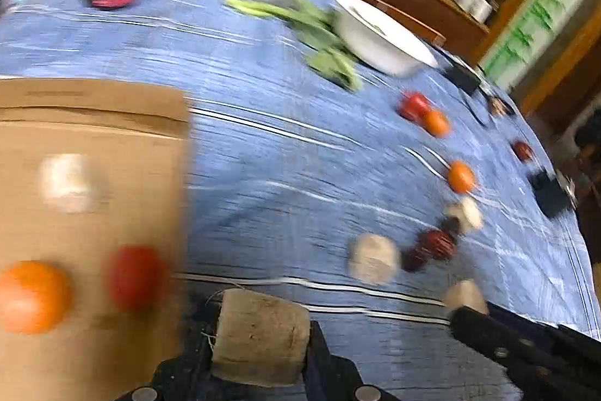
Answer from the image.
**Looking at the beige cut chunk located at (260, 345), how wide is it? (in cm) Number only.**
3.0

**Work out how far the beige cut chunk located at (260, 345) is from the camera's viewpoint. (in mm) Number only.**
103

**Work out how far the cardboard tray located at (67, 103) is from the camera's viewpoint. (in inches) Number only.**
7.5

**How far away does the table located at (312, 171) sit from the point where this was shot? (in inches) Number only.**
9.6

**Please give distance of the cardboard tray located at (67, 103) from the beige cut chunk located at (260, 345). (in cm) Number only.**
20.4

